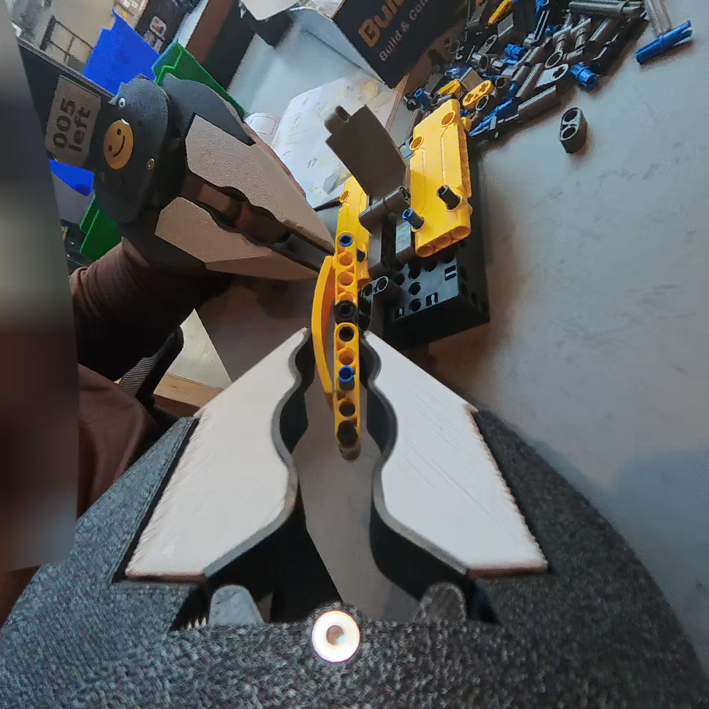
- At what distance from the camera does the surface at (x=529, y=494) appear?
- 76 mm
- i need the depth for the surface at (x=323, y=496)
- 198 mm
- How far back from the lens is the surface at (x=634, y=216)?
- 145 mm
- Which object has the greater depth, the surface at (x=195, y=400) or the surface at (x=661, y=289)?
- the surface at (x=195, y=400)
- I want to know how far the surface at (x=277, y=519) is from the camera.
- 69 mm
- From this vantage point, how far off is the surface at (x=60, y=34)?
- 4786 mm
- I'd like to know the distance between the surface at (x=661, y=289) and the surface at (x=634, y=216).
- 31 mm
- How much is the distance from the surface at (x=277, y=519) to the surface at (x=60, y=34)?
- 6898 mm
